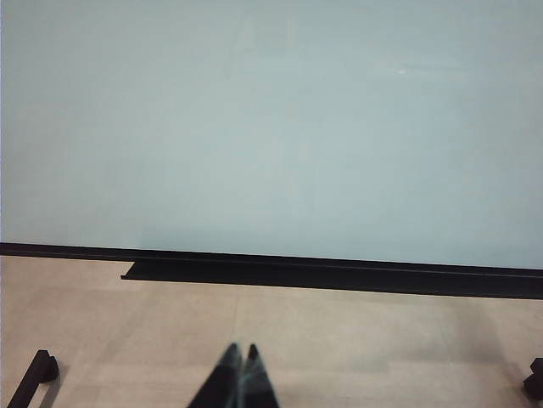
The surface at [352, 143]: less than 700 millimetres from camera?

Yes

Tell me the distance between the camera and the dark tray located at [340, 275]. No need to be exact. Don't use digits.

Five hundred eighty-two millimetres

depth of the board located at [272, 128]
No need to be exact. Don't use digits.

Four hundred ninety millimetres

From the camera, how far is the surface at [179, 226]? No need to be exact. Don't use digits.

Five hundred eighty-six millimetres

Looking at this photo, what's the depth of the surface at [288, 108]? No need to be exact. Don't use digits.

Four hundred seventy-four millimetres

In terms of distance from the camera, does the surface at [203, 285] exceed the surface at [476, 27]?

Yes

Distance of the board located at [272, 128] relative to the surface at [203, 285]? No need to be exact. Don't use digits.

Two hundred forty-four millimetres

